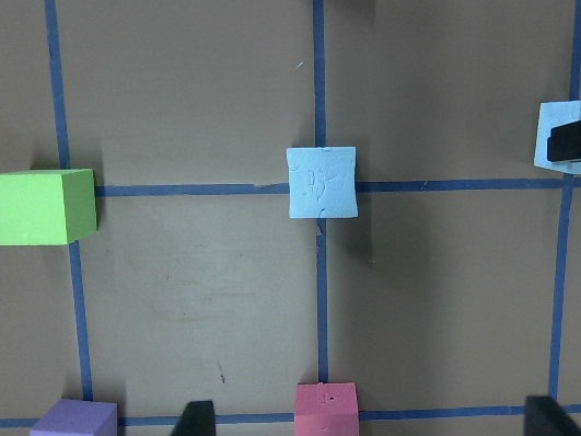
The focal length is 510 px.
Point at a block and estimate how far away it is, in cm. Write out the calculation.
Pixel: (43, 208)
Edge pixels: (40, 169), (46, 245)
Apparent span = √((46 - 40)² + (245 - 169)²) = 76 px
True span ≈ 6.4 cm
Distance from the camera = focal length · true span / apparent span = 510 · 6.4 / 76 = 42.9 cm
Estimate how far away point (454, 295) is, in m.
0.524
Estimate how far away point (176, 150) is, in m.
0.482
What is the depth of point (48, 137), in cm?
47.6
